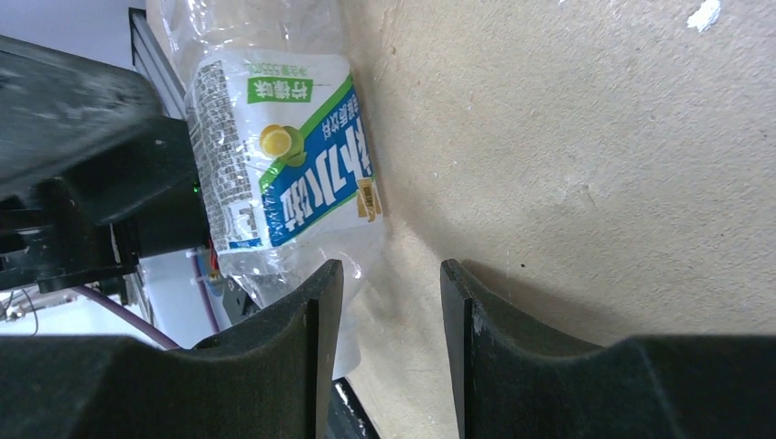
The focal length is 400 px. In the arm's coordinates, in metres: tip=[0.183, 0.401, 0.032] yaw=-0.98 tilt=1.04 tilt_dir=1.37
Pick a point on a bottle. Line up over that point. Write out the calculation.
Bottle: at (260, 61)
Spot straight below the gripper: (430, 256)
Error right in the picture ≈ -0.036 m
Error up in the picture ≈ 0.075 m
Picture right, in the arm's axes = (cos(yaw), sin(yaw)) = (cos(-0.98), sin(-0.98)) = (0.557, -0.830)
Picture up, in the arm's axes = (-sin(yaw), cos(yaw)) = (0.830, 0.557)
Move = error right × picture right + error up × picture up = -0.036 × (0.557, -0.830) + 0.075 × (0.830, 0.557) = (0.042, 0.072) m
Target = tip + move = (0.183, 0.401) + (0.042, 0.072) = (0.225, 0.473) m
Distance to move = √(0.042² + 0.072²) = 0.083 m
Lined up before moving (within 0.02 m)? 0.083 ≥ 0.02, so no
